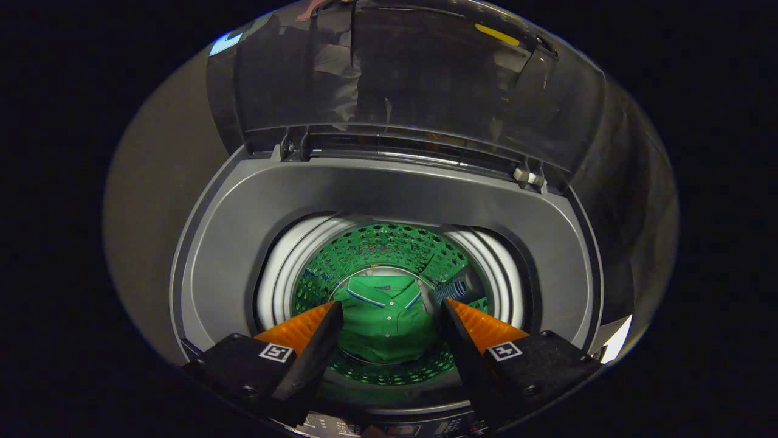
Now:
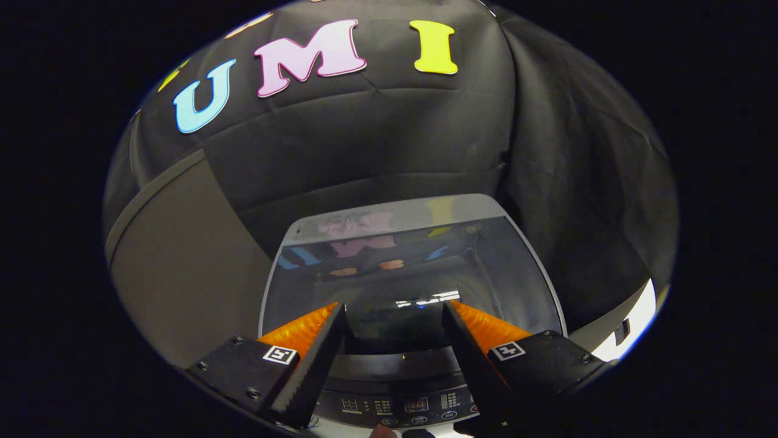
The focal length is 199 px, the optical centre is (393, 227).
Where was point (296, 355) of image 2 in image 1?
on the gripper
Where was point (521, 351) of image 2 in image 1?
on the gripper
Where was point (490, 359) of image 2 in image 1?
on the gripper
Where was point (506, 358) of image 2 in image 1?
on the gripper
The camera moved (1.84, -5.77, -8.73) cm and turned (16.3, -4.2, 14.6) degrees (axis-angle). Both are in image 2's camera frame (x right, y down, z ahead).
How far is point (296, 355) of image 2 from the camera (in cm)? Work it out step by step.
Same point in image 1: it moves with the camera, so can't triangulate
Depth by eye: about 7.1 cm
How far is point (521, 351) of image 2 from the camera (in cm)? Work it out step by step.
Same point in image 1: it moves with the camera, so can't triangulate
Depth by eye: about 6.1 cm
